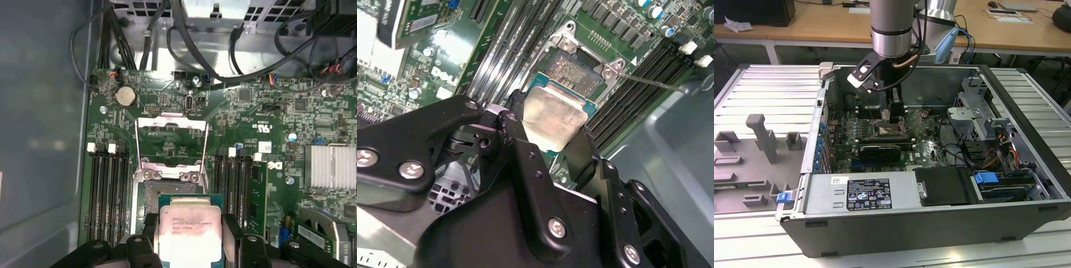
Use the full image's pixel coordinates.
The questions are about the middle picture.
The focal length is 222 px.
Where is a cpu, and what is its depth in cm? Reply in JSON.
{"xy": [553, 117], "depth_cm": 14.4}
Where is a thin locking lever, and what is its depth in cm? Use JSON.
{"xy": [652, 83], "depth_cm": 20.4}
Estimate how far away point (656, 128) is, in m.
0.214
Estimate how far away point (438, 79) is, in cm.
20.8
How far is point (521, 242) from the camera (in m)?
0.061
